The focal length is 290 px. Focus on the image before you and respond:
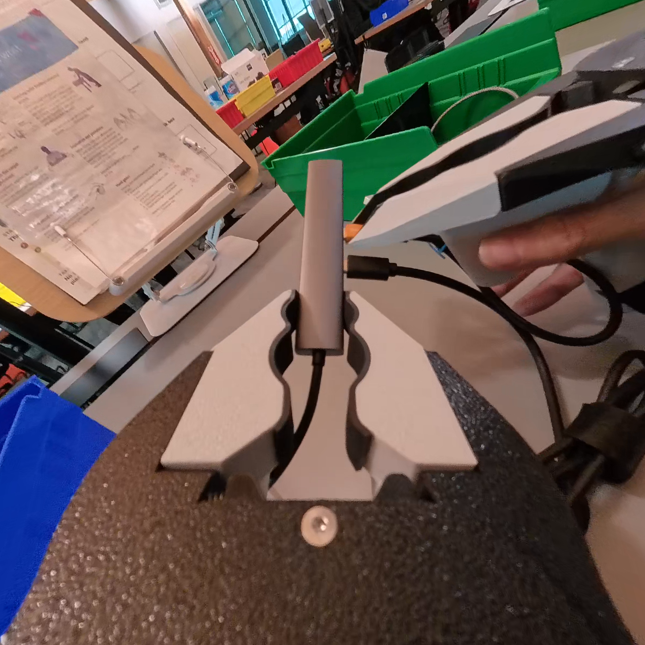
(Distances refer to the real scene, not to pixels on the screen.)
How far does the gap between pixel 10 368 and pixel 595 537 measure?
3.07 m

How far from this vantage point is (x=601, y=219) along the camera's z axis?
0.357 ft

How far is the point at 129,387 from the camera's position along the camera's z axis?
0.39m

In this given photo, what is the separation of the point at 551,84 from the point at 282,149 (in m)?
0.38

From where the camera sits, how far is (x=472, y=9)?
3.09m

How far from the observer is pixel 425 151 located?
9.70 inches

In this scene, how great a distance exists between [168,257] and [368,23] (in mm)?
3832

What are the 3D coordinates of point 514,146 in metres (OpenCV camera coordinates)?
(0.071, -0.065, 0.110)

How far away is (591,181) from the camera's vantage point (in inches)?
4.06

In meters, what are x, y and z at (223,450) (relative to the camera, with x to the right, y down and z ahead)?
(-0.022, 0.029, 0.066)

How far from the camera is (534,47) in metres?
0.30

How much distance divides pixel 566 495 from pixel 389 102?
1.701 ft

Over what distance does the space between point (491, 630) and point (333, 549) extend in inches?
0.90

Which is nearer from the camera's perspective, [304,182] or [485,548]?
[485,548]

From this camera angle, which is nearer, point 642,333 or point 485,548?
point 485,548

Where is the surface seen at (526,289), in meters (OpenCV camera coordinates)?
(0.149, -0.024, 0.217)

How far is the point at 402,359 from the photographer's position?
9.2 centimetres

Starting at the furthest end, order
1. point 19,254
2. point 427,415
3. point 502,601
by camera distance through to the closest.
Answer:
1. point 19,254
2. point 427,415
3. point 502,601

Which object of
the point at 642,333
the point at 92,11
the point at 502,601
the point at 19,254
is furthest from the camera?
the point at 92,11

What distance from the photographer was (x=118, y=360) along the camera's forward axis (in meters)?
0.45

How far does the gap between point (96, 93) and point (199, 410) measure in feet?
1.61

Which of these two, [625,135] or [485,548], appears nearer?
[485,548]

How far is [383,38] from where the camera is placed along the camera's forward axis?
2719mm
